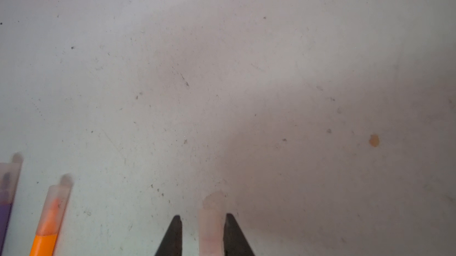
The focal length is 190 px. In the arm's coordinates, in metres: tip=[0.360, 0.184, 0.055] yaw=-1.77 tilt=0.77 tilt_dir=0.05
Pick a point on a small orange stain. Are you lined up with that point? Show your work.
Small orange stain: pixel (374, 140)
Going straight down, the gripper lands at: (217, 208)
Error right in the picture ≈ 0.111 m
Error up in the picture ≈ 0.046 m
Picture right, in the arm's axes = (cos(yaw), sin(yaw)) = (cos(-1.77), sin(-1.77)) = (-0.198, -0.980)
Picture up, in the arm's axes = (-sin(yaw), cos(yaw)) = (0.980, -0.198)
Move = error right * picture right + error up * picture up = 0.111 * (-0.198, -0.980) + 0.046 * (0.980, -0.198) = (0.023, -0.118) m
Goal = tip + move = (0.360, 0.184) + (0.023, -0.118) = (0.383, 0.066) m
Distance to move = sqrt(0.023^2 + (-0.118)^2) = 0.120 m
Lined up (within 0.02 m)? 0.120 >= 0.02, so no
